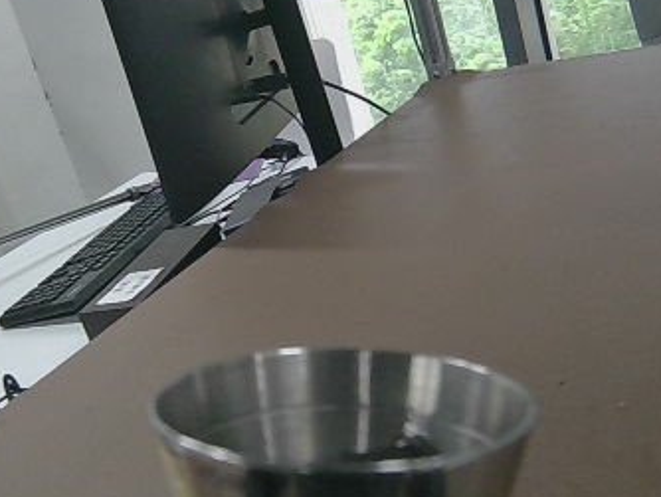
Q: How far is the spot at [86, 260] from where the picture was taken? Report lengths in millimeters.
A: 1318 millimeters
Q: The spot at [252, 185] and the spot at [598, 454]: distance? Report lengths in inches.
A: 37.2 inches
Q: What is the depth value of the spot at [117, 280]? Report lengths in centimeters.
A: 107.2 centimeters
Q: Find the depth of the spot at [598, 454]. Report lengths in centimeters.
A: 49.8 centimeters
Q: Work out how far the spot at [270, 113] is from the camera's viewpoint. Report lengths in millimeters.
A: 1219 millimeters
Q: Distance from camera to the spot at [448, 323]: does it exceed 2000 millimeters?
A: No
